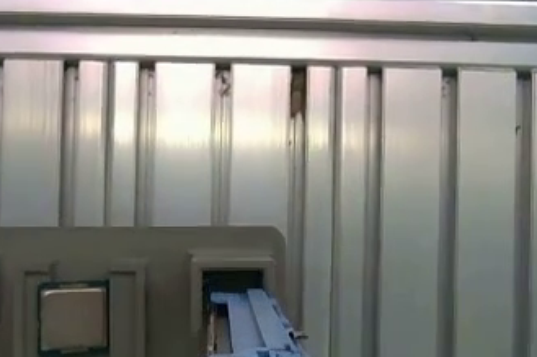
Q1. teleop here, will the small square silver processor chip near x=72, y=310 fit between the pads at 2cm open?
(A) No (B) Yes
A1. A

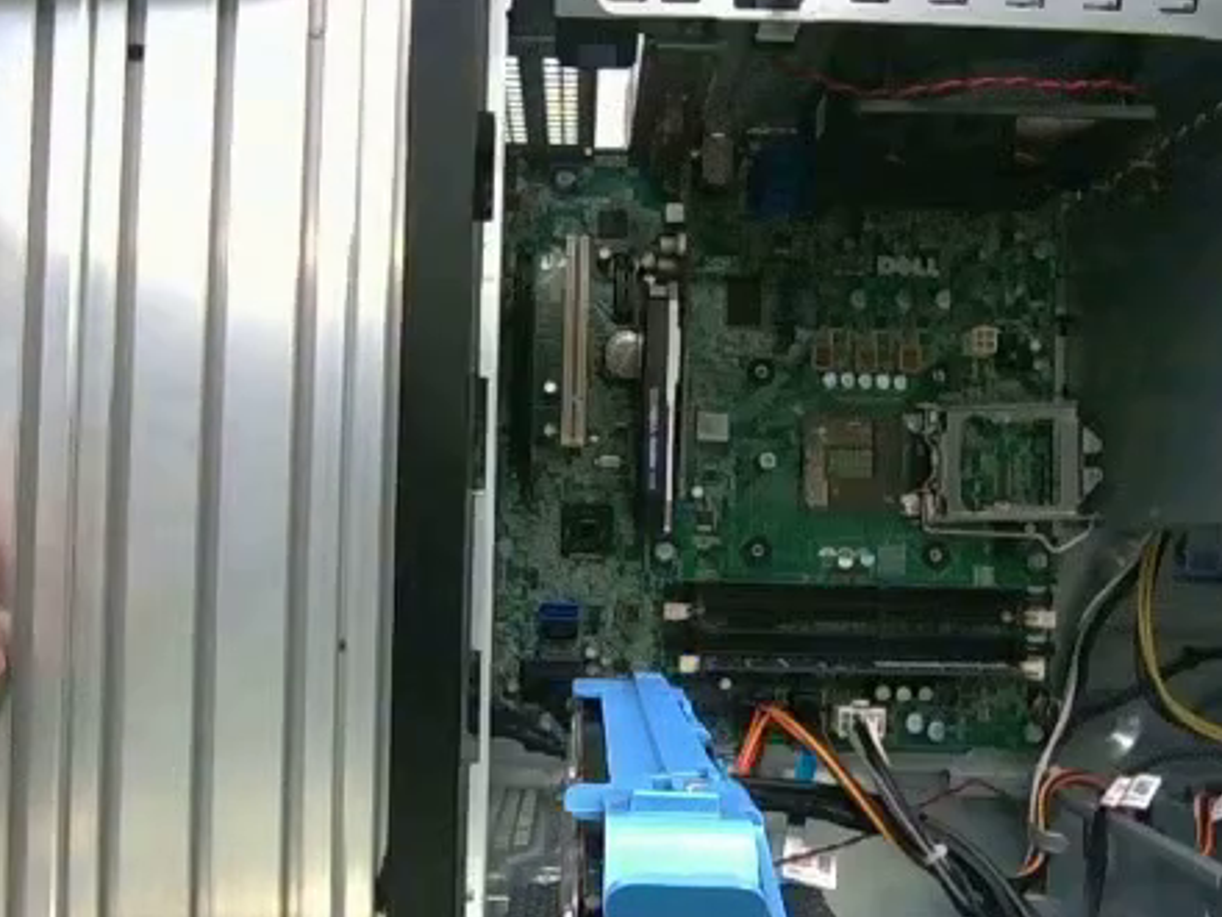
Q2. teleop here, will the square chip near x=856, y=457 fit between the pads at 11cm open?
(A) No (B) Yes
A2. B

